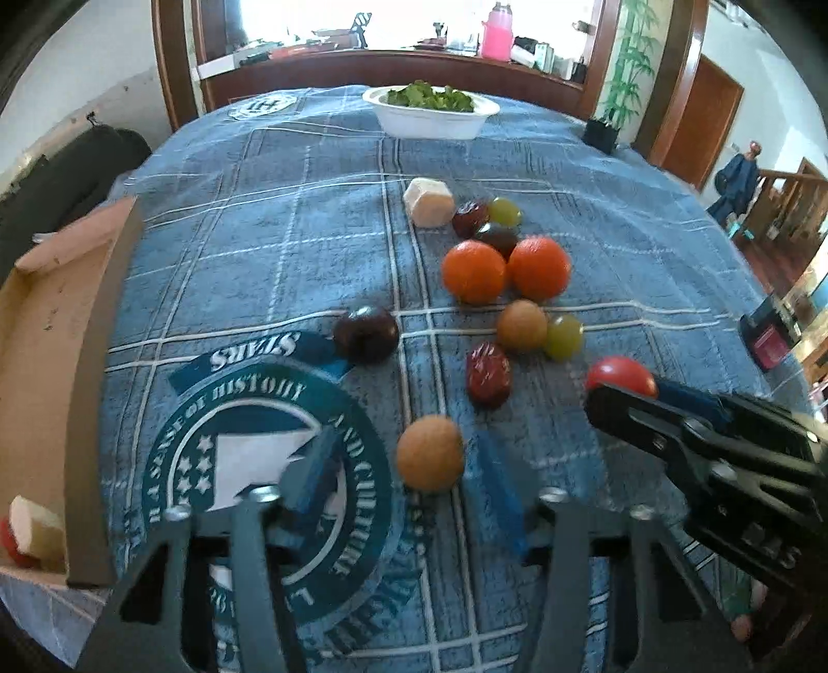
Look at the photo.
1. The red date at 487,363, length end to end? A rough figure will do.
3 centimeters.
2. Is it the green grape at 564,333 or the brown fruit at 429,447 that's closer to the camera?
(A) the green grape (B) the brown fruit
B
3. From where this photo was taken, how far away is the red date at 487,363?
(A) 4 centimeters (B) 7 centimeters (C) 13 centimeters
C
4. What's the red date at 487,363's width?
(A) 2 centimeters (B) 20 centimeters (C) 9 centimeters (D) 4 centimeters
A
